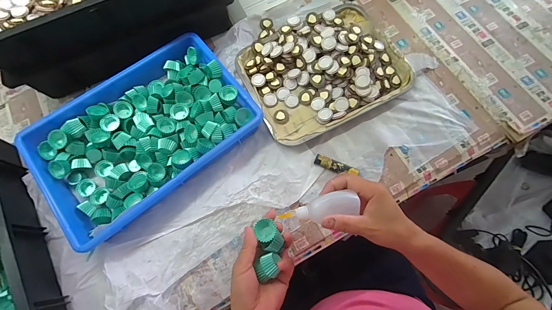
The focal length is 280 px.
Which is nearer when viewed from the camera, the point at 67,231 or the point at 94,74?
the point at 67,231

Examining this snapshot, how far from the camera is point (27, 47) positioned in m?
0.460

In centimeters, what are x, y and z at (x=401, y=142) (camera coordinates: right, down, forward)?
(23.0, -2.4, 50.9)

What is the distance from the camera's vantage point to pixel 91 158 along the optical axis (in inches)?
20.00

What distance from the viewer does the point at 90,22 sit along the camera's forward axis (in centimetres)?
45.5

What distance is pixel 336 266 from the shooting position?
584 millimetres

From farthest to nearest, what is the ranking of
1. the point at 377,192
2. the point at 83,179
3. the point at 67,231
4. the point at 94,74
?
the point at 94,74 → the point at 83,179 → the point at 67,231 → the point at 377,192

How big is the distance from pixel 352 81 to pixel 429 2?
0.942 ft

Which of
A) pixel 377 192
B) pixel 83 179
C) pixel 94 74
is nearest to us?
pixel 377 192

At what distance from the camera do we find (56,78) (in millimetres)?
530

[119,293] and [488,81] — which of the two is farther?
[488,81]

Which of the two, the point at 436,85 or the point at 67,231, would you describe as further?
the point at 436,85

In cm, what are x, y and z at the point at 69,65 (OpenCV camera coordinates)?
(-38.7, -16.8, 51.9)

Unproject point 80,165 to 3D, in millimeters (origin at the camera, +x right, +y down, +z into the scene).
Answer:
(-349, 18, 494)

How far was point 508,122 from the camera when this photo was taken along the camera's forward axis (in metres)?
0.504

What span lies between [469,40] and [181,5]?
583mm

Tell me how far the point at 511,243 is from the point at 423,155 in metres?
0.390

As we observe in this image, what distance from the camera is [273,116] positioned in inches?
21.08

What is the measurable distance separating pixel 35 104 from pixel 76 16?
0.259 metres

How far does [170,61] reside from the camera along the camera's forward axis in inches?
21.39

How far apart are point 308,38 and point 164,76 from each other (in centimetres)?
29.8

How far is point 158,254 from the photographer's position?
46.9 cm

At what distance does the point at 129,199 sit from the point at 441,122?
577 millimetres
